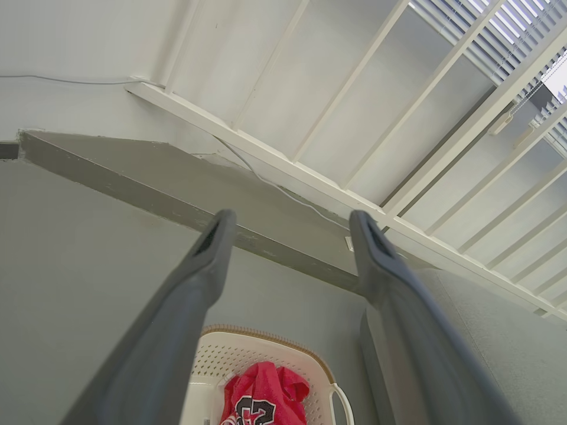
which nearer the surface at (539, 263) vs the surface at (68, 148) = surface at (68, 148)
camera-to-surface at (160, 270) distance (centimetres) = 65.4
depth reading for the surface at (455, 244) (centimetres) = 117.1
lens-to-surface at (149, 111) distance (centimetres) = 78.7
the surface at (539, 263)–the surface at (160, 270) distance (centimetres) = 148.3
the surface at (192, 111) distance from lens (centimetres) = 74.4
